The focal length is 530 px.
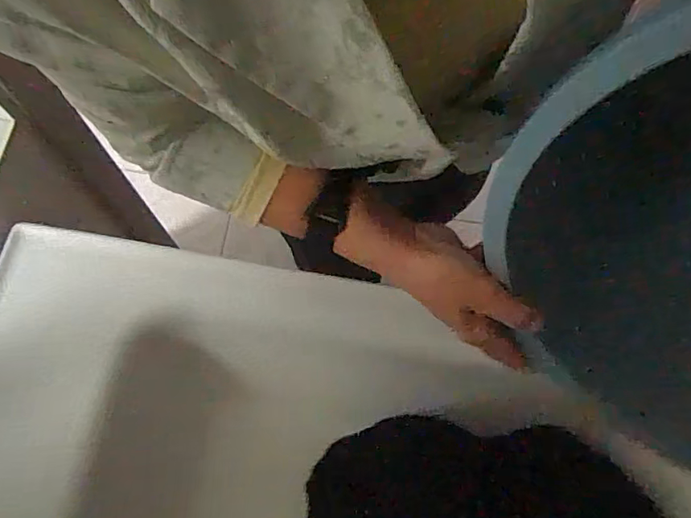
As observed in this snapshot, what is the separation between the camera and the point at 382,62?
23.8 centimetres

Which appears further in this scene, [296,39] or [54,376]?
[54,376]

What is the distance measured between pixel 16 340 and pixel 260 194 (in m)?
0.337

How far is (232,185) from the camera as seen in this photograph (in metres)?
0.377

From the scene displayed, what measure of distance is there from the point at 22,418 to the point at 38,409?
0.015m

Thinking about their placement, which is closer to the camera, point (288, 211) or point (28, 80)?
point (288, 211)

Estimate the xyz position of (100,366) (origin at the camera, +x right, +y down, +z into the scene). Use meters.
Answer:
(-0.275, 0.120, 0.575)

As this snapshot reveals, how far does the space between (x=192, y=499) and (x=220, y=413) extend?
0.344ft

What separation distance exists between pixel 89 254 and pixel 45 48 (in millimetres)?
388

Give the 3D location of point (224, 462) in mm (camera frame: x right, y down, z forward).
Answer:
(-151, 254, 645)

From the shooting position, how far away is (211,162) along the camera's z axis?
36.9cm

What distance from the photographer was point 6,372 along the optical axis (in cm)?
50.8

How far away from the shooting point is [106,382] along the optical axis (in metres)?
0.579

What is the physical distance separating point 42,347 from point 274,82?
17.31 inches

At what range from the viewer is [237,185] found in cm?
37.6

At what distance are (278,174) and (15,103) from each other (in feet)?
1.284

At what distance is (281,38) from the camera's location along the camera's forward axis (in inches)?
9.05

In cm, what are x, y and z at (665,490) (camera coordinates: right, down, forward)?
(31.7, 23.0, 53.4)

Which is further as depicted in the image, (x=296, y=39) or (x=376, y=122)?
(x=376, y=122)

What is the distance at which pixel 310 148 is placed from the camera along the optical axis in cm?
29.9

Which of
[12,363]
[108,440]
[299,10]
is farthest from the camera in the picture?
[108,440]

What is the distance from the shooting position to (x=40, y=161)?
24.83 inches

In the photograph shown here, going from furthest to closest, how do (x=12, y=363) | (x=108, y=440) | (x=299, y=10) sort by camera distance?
(x=108, y=440)
(x=12, y=363)
(x=299, y=10)
